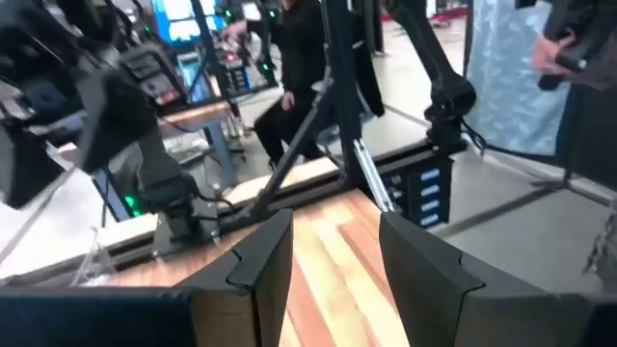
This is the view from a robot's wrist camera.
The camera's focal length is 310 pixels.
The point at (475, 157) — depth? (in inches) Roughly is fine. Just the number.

95

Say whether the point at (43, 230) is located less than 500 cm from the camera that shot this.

yep

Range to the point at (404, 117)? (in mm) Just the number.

3413

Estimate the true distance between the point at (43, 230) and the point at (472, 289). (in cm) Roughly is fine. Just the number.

342

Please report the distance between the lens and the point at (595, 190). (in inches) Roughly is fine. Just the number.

72

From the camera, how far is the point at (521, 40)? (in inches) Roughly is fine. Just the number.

75

